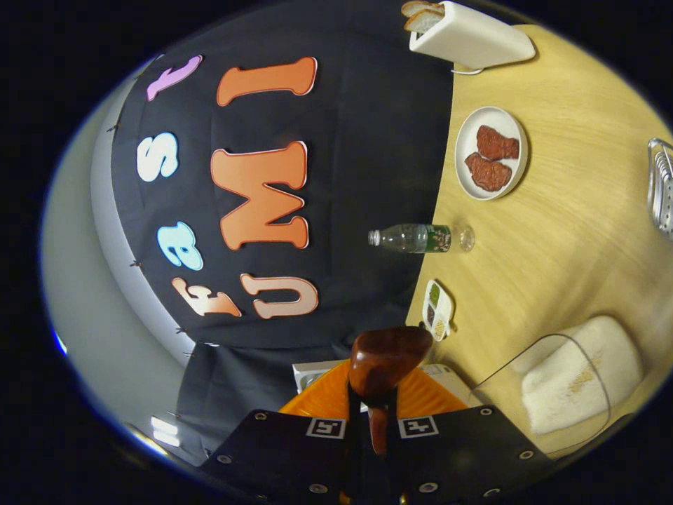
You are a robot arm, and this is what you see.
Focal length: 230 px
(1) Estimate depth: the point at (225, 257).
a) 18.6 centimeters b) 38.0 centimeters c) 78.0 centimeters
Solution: c)
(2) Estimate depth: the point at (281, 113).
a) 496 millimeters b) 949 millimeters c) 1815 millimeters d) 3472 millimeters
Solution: a)
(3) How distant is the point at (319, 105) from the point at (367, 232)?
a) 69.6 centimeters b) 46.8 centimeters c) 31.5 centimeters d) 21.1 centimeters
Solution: b)
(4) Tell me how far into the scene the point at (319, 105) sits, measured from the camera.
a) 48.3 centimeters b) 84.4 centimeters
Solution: a)
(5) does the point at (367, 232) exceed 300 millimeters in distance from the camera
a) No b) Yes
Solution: b)
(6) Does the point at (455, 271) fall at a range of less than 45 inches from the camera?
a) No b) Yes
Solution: b)
